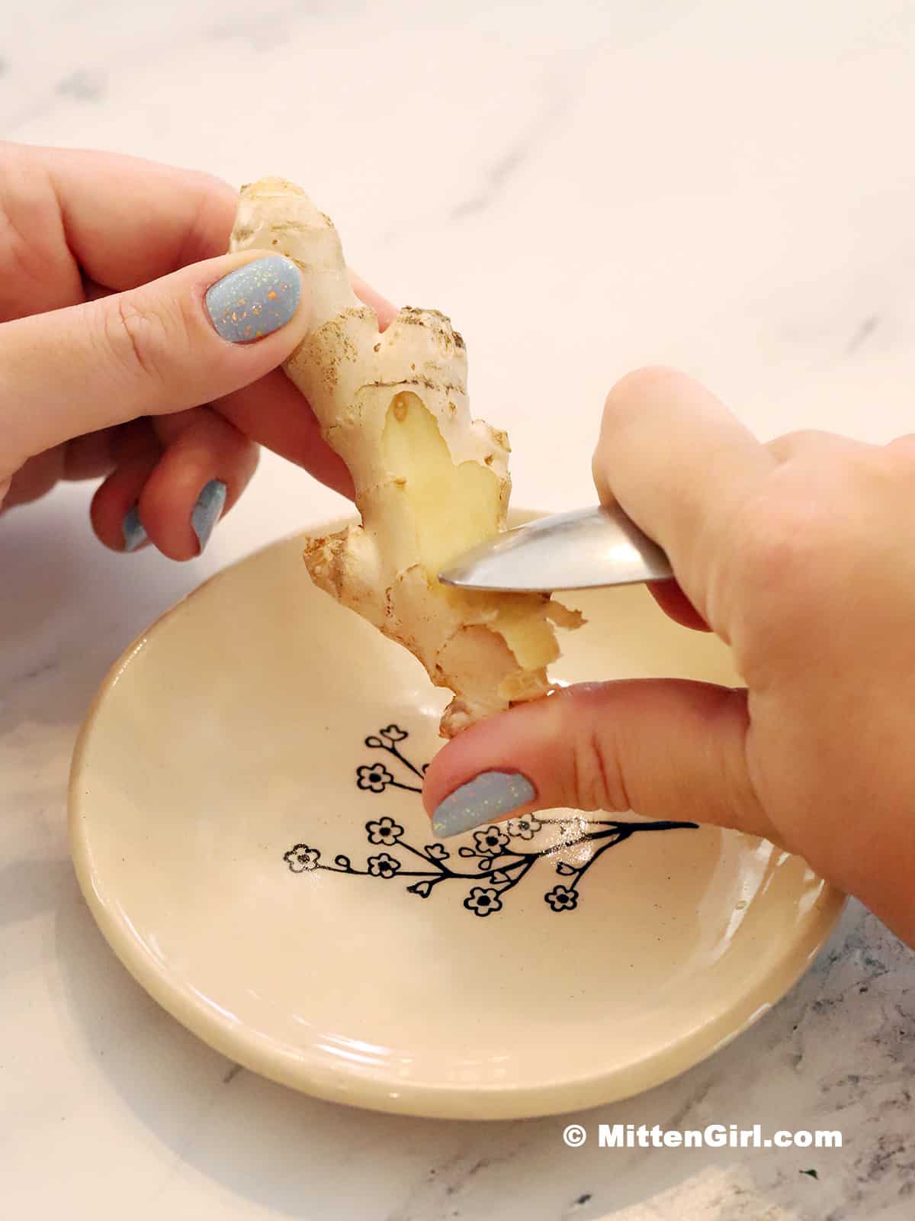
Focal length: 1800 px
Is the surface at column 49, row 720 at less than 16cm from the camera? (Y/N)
N
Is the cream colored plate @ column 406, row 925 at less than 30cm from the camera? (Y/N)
N
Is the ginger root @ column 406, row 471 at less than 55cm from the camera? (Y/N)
Y
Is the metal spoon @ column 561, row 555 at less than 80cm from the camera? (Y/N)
Y
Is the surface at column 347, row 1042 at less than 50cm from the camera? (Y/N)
Y
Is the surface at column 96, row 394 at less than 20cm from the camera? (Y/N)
N
